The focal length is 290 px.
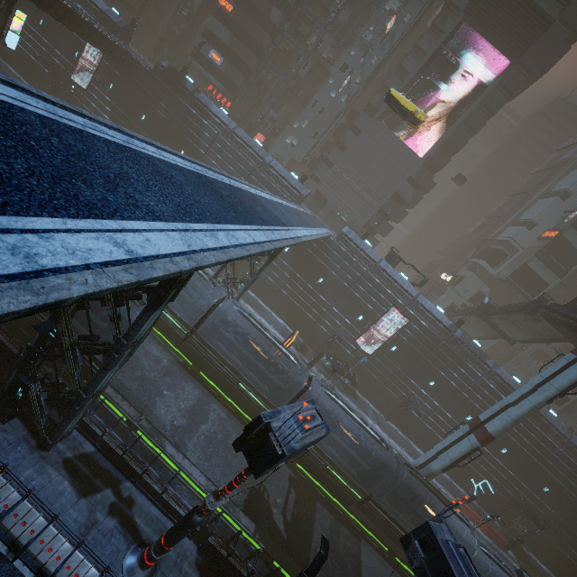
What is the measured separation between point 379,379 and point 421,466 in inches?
501

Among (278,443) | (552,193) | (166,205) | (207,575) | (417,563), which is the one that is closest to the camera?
(166,205)

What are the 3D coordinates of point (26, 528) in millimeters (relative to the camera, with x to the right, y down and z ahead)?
(-8497, 7795, 9359)

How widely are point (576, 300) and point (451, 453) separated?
17.8 metres

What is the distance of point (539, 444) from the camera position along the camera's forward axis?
33469 millimetres

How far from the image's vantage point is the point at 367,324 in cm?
3519

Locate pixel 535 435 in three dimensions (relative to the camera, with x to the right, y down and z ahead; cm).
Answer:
(2860, 1693, 3334)

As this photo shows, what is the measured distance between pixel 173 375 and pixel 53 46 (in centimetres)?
4632

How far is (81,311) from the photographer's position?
50.9 ft

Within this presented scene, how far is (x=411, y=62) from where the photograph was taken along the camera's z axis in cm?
4066

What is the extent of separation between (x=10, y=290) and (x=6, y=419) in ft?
44.4

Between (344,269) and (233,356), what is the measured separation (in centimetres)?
1905

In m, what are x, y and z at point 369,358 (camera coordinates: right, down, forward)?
(10.01, 8.67, 35.78)

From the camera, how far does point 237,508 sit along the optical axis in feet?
50.9

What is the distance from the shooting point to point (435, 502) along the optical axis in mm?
29469

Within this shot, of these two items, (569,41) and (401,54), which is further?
(401,54)

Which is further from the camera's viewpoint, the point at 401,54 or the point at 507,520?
the point at 401,54

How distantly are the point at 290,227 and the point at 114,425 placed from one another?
42.2ft

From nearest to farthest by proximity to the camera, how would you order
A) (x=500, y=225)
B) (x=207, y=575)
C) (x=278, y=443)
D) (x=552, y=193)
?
(x=278, y=443) → (x=207, y=575) → (x=552, y=193) → (x=500, y=225)

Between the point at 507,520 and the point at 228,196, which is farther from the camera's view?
the point at 507,520

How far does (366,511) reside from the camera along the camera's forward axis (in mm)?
19984

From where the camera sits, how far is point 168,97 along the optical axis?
34.9 meters

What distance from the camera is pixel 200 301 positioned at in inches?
840
